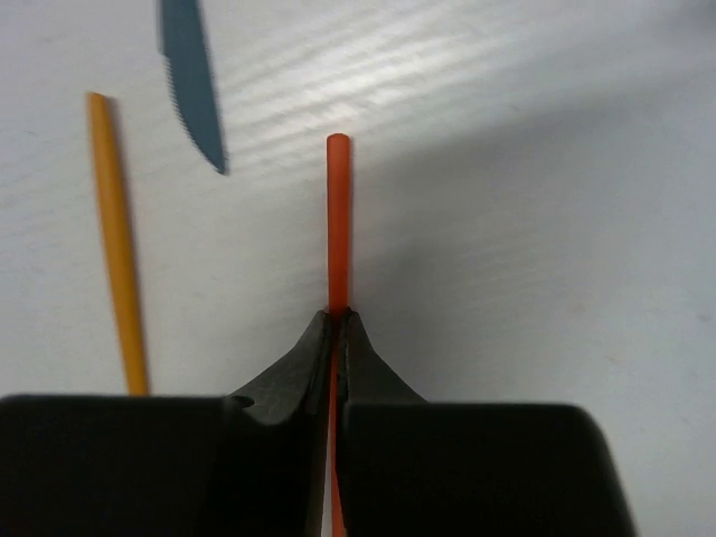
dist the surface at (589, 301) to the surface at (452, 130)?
about 7.1 cm
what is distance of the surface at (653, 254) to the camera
about 13.7 cm
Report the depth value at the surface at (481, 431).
about 3.2 cm
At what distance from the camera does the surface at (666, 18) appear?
about 11.9 cm
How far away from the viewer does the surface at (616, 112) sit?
about 12.6 cm
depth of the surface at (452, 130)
about 13.0 cm
